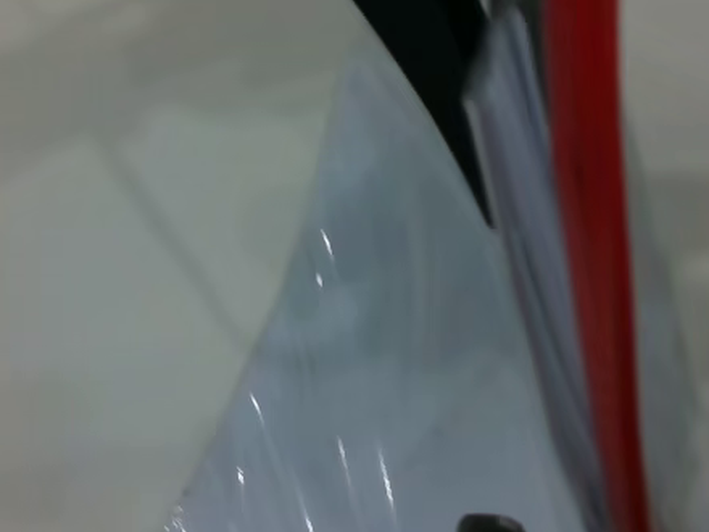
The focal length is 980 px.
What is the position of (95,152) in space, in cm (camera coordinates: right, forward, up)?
(-9.2, 35.0, 4.1)

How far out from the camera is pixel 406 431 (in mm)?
281

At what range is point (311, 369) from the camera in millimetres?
296

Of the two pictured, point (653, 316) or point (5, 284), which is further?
point (5, 284)

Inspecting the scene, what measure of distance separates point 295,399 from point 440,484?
0.051 meters

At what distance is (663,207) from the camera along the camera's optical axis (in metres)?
0.293

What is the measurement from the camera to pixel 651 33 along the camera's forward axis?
319 mm

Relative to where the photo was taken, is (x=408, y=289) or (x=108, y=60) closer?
(x=408, y=289)

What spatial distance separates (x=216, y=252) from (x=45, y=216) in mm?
68

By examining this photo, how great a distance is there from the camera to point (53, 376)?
31.5 centimetres

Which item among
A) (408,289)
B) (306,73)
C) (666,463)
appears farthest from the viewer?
(306,73)

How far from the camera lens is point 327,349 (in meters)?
0.298

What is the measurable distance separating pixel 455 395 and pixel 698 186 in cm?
9.4

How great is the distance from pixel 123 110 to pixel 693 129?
0.632 ft

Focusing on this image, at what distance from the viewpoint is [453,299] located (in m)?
0.295

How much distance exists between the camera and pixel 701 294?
0.280 metres

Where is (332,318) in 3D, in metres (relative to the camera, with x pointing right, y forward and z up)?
(-0.007, 0.302, -0.016)

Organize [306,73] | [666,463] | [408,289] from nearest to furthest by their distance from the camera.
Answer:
[666,463]
[408,289]
[306,73]

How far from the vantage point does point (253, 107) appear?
0.343 m

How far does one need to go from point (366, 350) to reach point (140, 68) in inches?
5.68

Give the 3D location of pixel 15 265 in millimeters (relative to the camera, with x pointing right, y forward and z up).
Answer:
(-118, 337, 0)

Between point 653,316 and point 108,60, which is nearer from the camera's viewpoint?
point 653,316

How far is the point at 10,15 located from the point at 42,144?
66 mm
